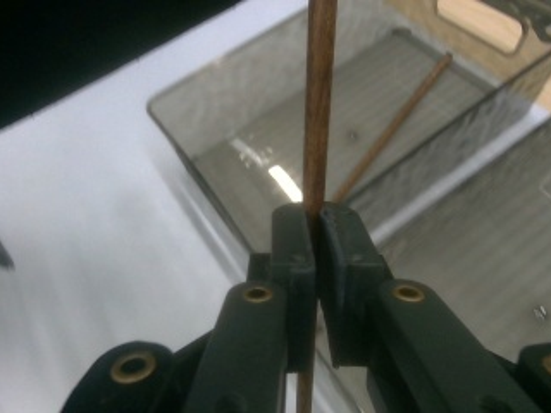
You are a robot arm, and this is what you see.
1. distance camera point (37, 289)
29.4 centimeters
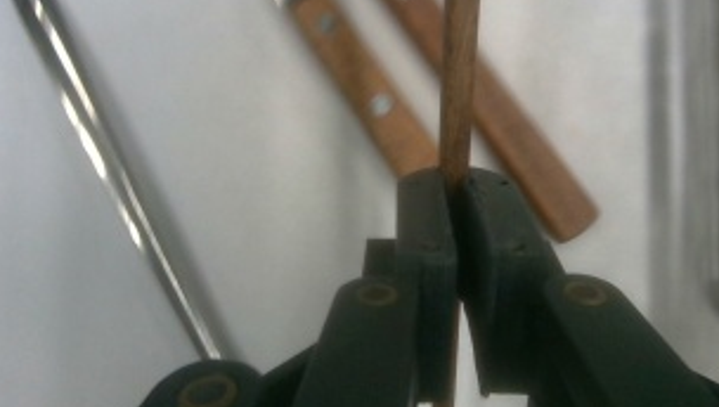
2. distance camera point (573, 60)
15.6 centimeters
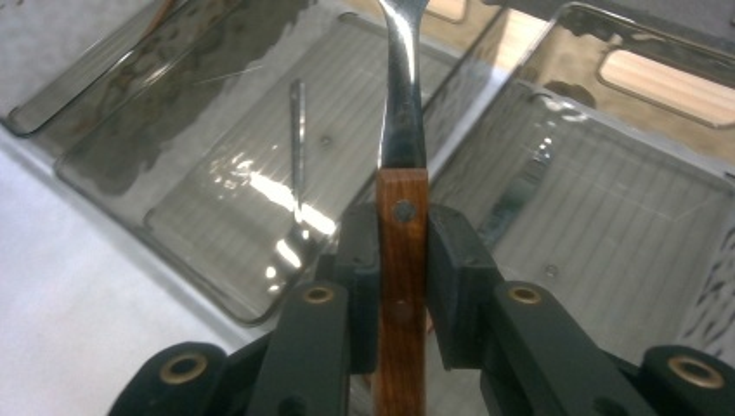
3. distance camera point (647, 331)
21.6 centimeters
